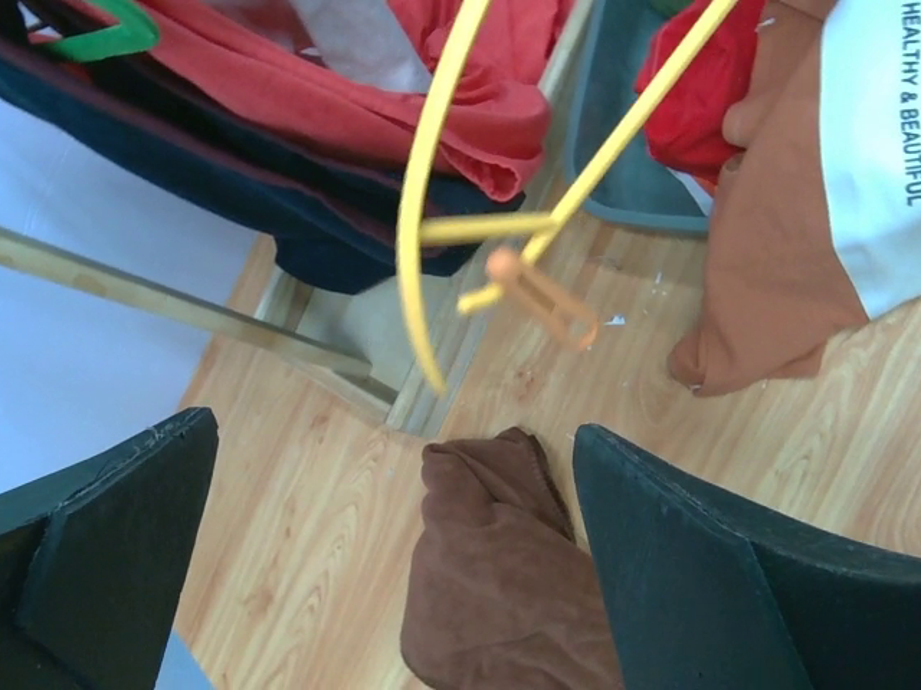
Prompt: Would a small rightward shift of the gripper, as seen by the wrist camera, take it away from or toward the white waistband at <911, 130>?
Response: Toward

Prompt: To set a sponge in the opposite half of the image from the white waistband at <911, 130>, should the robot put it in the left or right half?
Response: Left

